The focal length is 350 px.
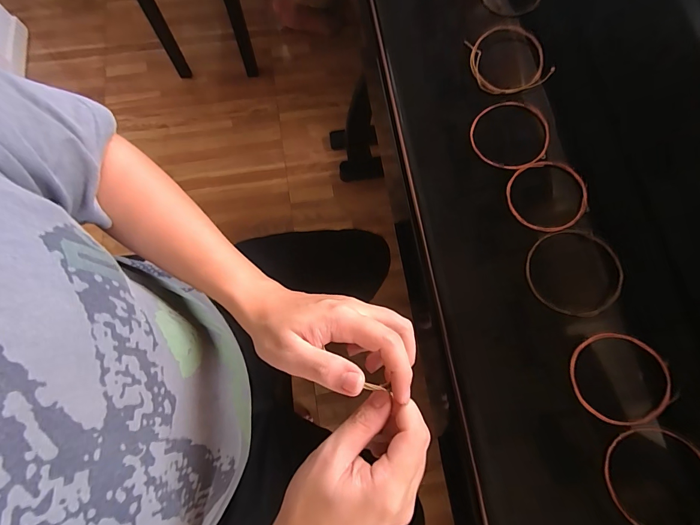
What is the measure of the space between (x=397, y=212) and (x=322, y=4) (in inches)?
31.77

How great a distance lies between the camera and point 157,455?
0.250 metres

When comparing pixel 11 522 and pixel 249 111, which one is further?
pixel 249 111

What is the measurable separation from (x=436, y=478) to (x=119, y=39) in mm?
1908

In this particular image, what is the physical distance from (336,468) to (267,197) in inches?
41.52

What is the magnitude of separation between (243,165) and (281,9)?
0.614m

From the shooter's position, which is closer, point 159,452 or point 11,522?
point 11,522

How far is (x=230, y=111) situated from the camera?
1294 mm

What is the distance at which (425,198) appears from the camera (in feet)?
7.504

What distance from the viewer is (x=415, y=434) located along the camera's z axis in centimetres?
21.9

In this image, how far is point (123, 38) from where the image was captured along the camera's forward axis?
4.596ft

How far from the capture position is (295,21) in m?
1.334

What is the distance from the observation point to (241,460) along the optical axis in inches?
14.82

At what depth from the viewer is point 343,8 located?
130.4 cm

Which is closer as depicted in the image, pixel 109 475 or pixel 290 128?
pixel 109 475

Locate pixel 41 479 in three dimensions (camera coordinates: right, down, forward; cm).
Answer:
(-14.6, 10.3, 16.7)

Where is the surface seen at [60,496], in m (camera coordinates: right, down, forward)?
(-0.143, 0.116, 0.174)

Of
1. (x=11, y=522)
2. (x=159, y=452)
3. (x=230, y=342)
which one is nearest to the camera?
(x=11, y=522)

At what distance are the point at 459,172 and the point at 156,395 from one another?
6.981 ft

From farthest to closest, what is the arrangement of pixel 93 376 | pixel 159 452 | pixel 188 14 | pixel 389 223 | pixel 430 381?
pixel 188 14, pixel 389 223, pixel 430 381, pixel 159 452, pixel 93 376

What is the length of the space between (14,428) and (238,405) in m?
0.234

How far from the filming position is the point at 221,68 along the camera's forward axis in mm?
1358

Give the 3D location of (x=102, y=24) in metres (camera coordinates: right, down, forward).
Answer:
(-0.996, -0.960, 1.421)
